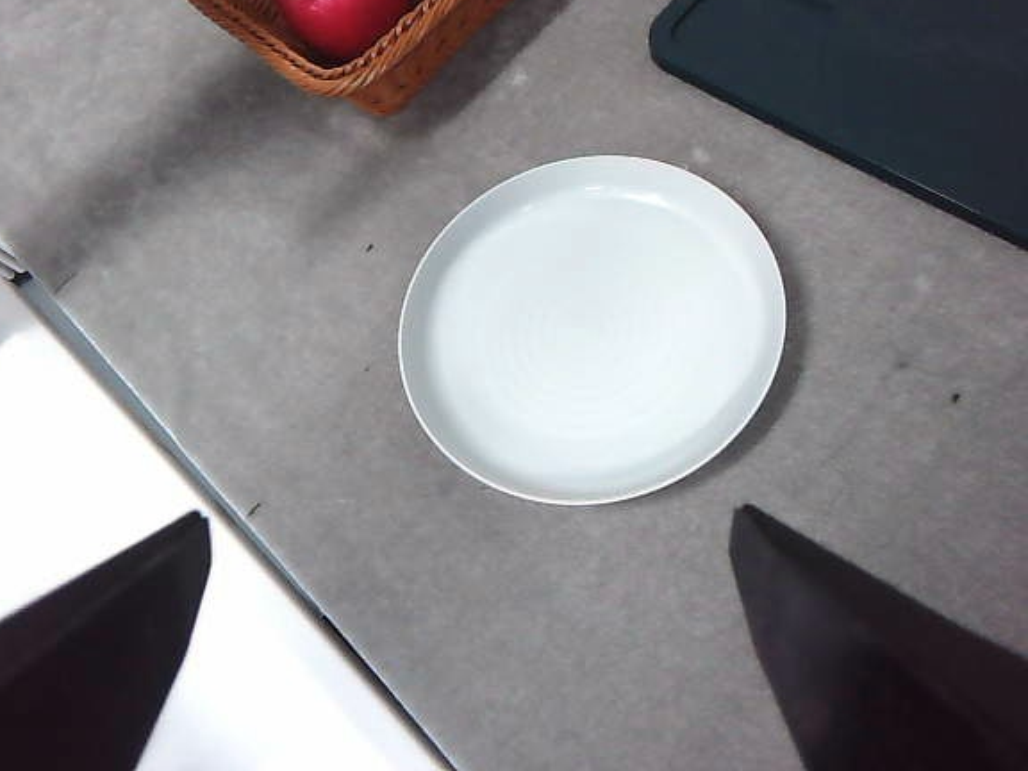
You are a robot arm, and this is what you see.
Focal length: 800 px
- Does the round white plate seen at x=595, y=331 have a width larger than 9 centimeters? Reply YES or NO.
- YES
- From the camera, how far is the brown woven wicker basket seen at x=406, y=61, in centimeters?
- 46.8 centimeters
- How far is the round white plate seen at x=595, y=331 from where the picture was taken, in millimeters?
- 397 millimeters
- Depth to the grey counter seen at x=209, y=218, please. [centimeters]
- 51.1 centimeters
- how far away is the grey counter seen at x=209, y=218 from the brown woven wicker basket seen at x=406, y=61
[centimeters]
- 15.9 centimeters
